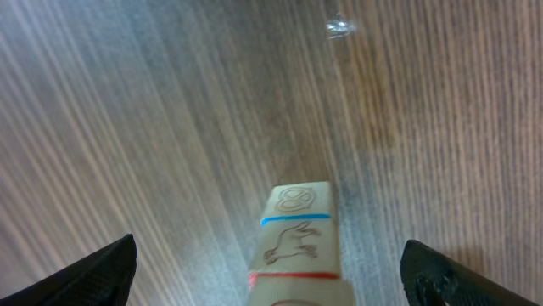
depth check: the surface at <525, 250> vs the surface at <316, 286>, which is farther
the surface at <525, 250>
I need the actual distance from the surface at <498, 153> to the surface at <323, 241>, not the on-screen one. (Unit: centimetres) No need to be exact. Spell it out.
nine centimetres
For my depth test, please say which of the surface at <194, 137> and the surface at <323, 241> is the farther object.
the surface at <194, 137>
